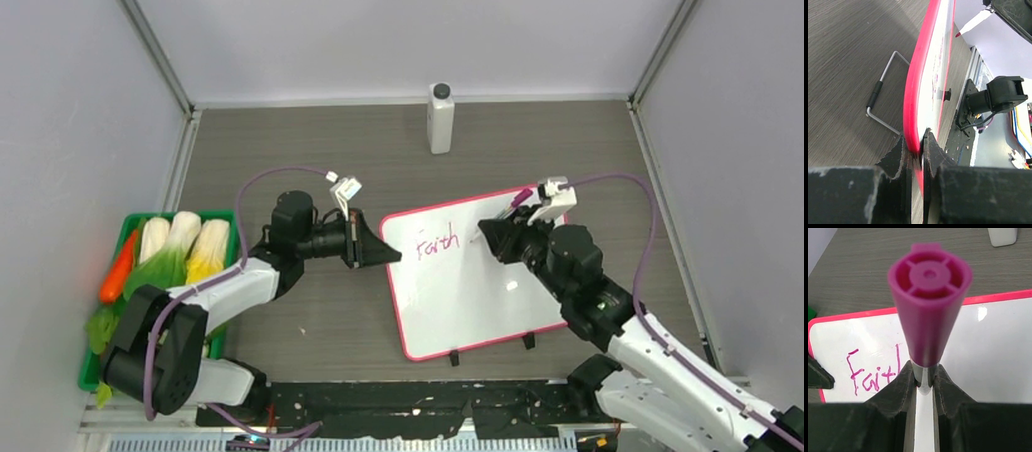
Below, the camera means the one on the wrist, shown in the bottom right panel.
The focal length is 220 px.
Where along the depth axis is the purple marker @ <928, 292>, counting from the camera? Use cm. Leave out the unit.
4.8
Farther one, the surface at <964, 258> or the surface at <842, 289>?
surface at <842, 289>
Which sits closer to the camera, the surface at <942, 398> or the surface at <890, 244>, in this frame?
surface at <942, 398>
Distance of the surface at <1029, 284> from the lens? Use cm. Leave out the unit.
35.2
